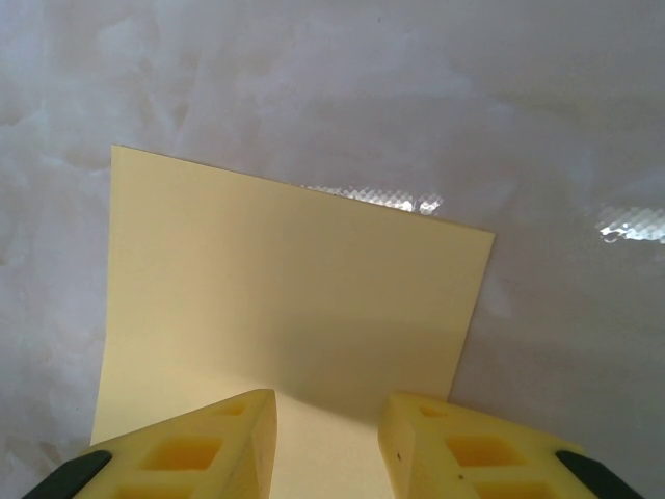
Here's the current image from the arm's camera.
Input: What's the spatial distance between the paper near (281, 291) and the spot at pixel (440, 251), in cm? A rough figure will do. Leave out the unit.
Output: 4
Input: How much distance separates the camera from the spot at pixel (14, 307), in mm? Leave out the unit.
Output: 130
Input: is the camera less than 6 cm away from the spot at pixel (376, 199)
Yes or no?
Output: no
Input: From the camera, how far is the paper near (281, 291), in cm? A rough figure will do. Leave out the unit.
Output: 9
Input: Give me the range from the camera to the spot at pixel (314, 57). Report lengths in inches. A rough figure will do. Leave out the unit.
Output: 3
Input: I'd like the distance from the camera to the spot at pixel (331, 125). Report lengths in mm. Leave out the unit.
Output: 83
